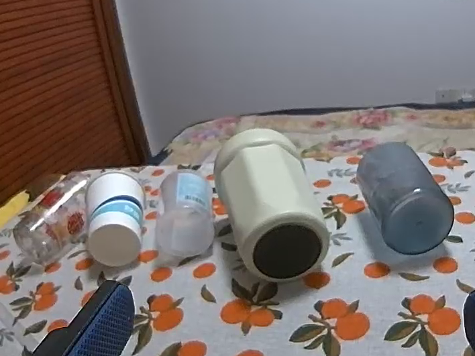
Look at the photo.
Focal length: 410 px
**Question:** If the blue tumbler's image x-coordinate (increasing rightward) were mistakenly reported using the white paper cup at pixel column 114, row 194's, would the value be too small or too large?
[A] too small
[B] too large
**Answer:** A

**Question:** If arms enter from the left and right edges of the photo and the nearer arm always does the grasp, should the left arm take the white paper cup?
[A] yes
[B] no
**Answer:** A

